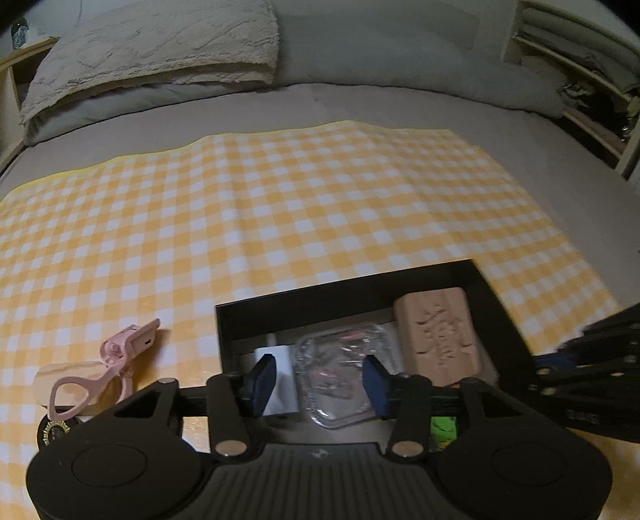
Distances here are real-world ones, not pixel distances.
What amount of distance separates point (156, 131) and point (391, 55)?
706mm

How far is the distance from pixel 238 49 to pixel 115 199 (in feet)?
1.548

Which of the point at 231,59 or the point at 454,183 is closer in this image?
the point at 454,183

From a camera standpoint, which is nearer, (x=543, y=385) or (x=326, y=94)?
(x=543, y=385)

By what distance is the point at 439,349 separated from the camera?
0.208 metres

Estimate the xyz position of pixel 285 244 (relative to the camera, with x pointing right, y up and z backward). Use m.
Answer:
(-0.035, 0.049, -0.303)

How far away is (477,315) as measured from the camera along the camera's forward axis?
21.8 cm

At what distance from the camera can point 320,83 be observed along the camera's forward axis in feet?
2.249

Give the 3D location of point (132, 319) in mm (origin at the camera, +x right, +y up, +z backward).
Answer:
(-171, -26, -236)

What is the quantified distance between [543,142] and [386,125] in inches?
23.95

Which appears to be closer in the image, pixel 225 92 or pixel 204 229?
pixel 204 229

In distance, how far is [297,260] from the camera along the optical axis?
29.1 centimetres

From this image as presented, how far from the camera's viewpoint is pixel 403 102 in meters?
0.654

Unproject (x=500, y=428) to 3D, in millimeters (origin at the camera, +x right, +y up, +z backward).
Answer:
(47, -36, -61)

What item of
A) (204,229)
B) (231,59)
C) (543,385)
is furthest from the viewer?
(231,59)

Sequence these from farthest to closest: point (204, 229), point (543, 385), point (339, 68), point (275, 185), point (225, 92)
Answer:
point (339, 68)
point (225, 92)
point (275, 185)
point (204, 229)
point (543, 385)

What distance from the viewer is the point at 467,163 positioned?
46.6cm

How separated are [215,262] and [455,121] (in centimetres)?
68.8

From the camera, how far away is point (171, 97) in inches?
21.99

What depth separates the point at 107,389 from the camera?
0.566 ft

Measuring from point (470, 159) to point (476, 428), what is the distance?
1.862ft

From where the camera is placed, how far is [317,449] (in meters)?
0.062

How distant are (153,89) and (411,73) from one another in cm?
74.0
